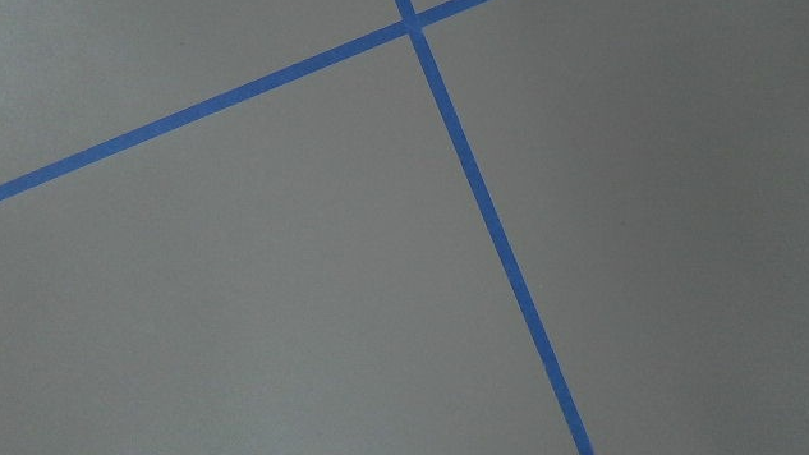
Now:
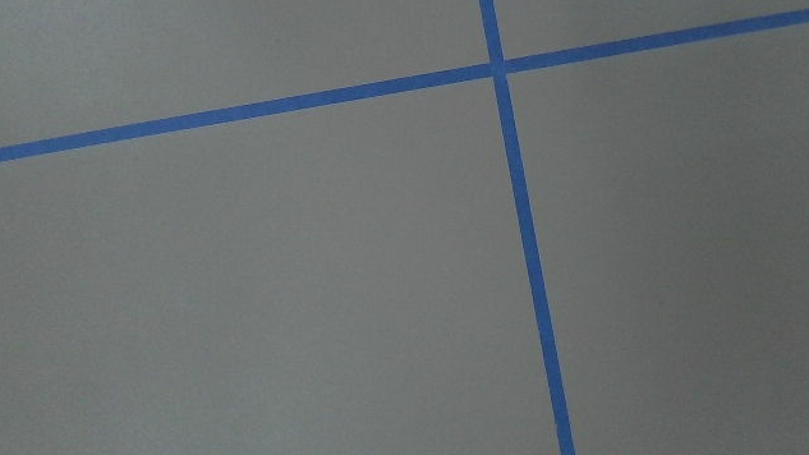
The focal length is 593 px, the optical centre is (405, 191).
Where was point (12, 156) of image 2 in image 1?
out of view
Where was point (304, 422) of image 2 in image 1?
[297, 416]
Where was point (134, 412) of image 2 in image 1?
[128, 443]
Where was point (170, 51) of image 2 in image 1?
[75, 79]
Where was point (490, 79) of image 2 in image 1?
[406, 37]
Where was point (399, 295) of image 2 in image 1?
[362, 274]
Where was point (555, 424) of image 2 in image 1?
[542, 365]
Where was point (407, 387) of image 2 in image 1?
[389, 361]
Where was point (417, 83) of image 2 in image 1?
[333, 57]
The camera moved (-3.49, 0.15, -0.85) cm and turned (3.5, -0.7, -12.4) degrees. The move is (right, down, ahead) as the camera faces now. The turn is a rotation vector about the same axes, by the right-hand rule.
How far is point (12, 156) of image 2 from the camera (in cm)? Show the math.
Same point in image 1: out of view, so can't triangulate
Depth ~ 42.1 cm
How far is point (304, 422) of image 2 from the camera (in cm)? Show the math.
Same point in image 1: (297, 416)
Lens distortion: small
Corrected for the turn = (297, 416) rotated by (-3.5, 0.7, 12.4) degrees = (251, 429)
Shift in x = 251 - 304 = -53 px
Pixels from centre = 251 - 405 = -154 px
Depth = (focal length * move right - pixels from centre * move ahead) / shift = (593 * (-3.49) - (-154) * (-0.85)) / (-53) = (-2069.57 - 130.9) / (-53) = -2200.47 / (-53) = 41.5 cm
